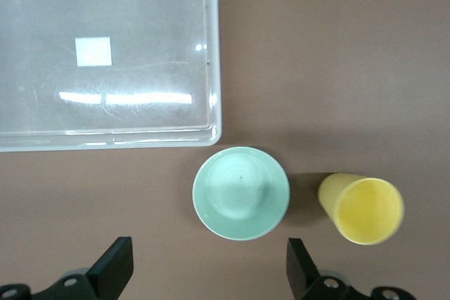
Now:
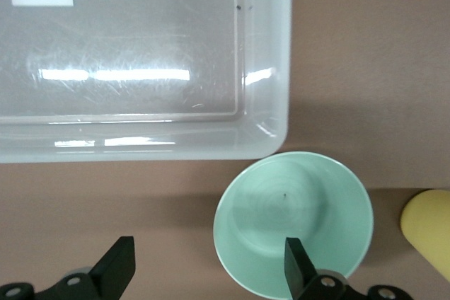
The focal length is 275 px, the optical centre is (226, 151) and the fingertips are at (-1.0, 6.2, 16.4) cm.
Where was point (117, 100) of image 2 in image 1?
[135, 119]
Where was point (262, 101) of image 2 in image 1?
[214, 115]
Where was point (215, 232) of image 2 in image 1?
[195, 200]
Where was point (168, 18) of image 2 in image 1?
[166, 71]
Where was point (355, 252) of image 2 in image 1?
[279, 213]
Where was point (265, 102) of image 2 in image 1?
[214, 115]
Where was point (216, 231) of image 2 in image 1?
[195, 199]
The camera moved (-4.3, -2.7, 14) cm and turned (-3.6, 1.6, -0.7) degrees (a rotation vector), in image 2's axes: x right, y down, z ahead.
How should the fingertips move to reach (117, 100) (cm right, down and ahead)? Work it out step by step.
Same point in image 1: (135, 119)
Lens distortion: small
With the camera's turn undone = (135, 119) rotated by (3.6, -1.6, 0.7) degrees = (126, 100)
Disparity in x = 126 - 117 = 9 px, too small to triangulate
Depth ≈ 22.6 cm
Right of the camera = (x - centre x) · depth / focal length = (117 - 226) · 22.6 / 275 = -9.0 cm
Down from the camera = (y - centre y) · depth / focal length = (100 - 151) · 22.6 / 275 = -4.2 cm
Offset = (right, down, depth) - fingertips = (-9.0, -4.2, 22.6) - (-1.0, 6.2, 16.4) = (-8.0, -10.4, 6.2) cm
Between the fingers? no
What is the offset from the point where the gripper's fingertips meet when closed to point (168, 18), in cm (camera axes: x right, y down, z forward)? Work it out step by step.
Same point in image 1: (166, 71)
Lens distortion: small
With the camera's turn undone = (166, 71) rotated by (3.6, -1.6, 0.7) degrees = (158, 50)
Disparity in y = 50 - 18 = 32 px
Pixels from centre = 50 - 151 = -101 px
Depth = (focal length · move down - pixels from centre · move ahead) / disparity = (275 · (-2.7) - (-101) · 14) / 32 = (-742.5 - (-1414)) / 32 = 671.5 / 32 = 21.0 cm
Right of the camera = (x - centre x) · depth / focal length = (168 - 226) · 21.0 / 275 = -4.4 cm
Down from the camera = (y - centre y) · depth / focal length = (18 - 151) · 21.0 / 275 = -10.2 cm
Offset = (right, down, depth) - fingertips = (-4.4, -10.2, 21.0) - (-1.0, 6.2, 16.4) = (-3.4, -16.4, 4.6) cm
Between the fingers? no
